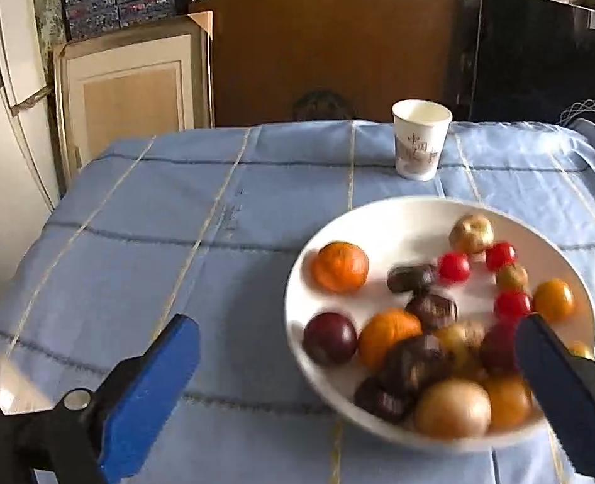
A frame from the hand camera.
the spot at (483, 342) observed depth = 219 millimeters
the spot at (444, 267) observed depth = 314 millimeters
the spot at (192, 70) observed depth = 1137 millimeters
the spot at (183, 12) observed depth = 1147 millimeters
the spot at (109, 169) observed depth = 522 millimeters
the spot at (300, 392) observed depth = 271 millimeters
